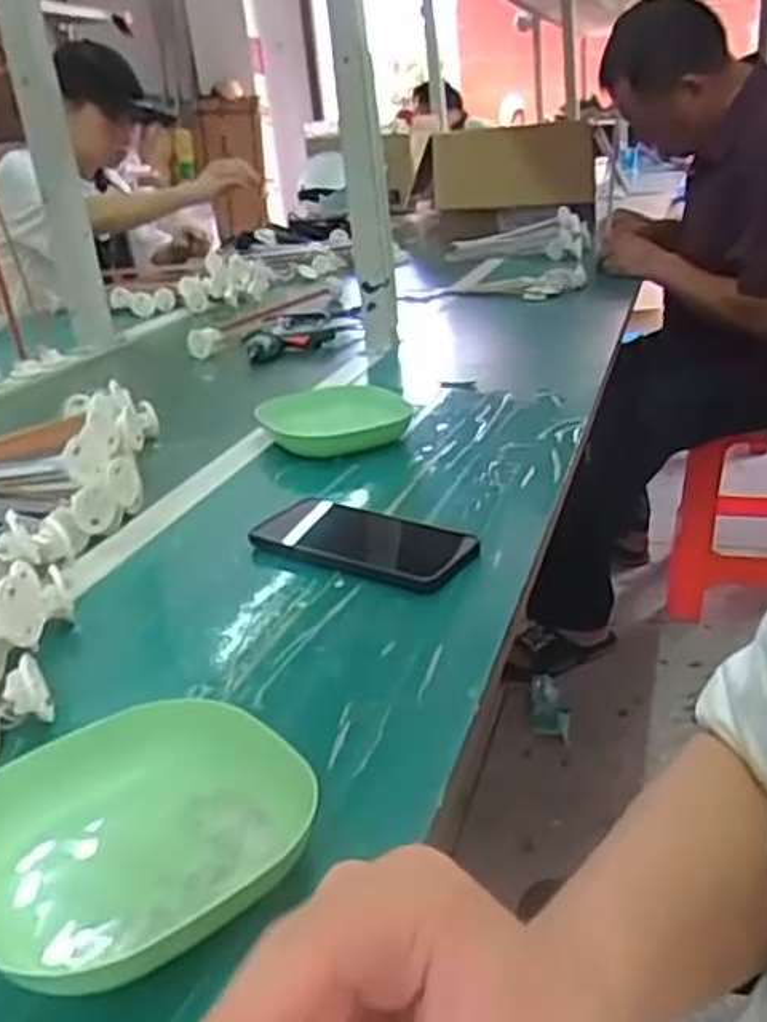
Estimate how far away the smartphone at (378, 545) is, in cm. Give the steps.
Edges: (264, 520), (464, 567)
Actual size across the line of sight ≈ 15.2 cm
Size in the image = √((464 - 264)² + (567 - 520)²) = 205 px
Focal length ≈ 890 px
Depth = focal length × actual size / size in the image = 890 × 15.2 / 205 = 66.0 cm
